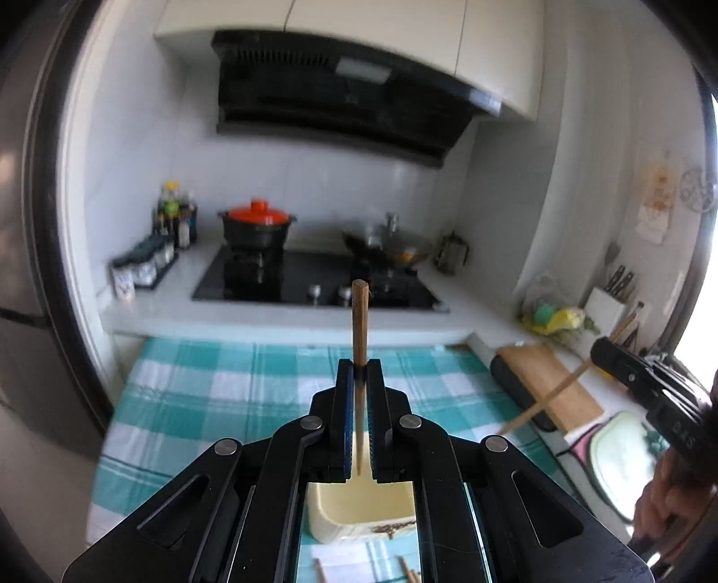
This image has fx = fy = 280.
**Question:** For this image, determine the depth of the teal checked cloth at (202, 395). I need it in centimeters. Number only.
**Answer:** 44.9

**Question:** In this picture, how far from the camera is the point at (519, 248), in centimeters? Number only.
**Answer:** 86.3

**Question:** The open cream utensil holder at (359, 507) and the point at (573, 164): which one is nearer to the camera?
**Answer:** open cream utensil holder at (359, 507)

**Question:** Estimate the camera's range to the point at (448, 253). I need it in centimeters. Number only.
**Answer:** 117.8

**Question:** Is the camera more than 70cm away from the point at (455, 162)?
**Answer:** yep

